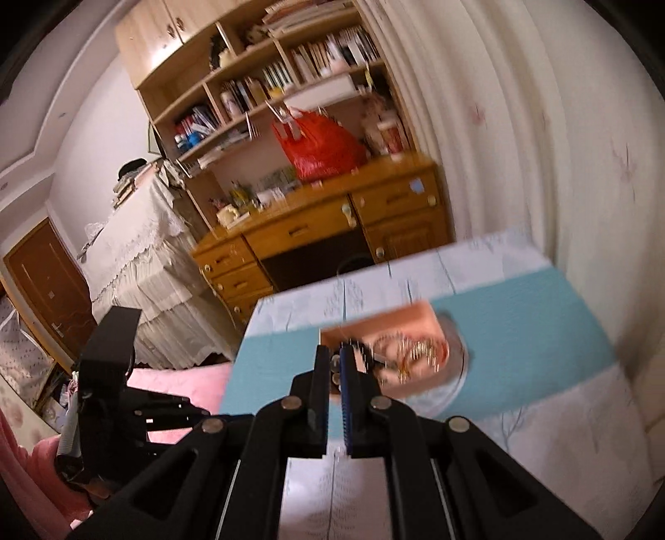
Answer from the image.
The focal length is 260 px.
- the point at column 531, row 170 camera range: 0.33 metres
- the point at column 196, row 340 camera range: 1.42 metres
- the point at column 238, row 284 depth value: 1.24 metres
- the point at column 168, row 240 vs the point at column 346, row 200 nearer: the point at column 346, row 200
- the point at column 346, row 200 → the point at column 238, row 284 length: 0.70 metres
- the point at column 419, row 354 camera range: 0.34 metres
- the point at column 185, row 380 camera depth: 0.71 metres
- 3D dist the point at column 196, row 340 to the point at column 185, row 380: 0.80 metres
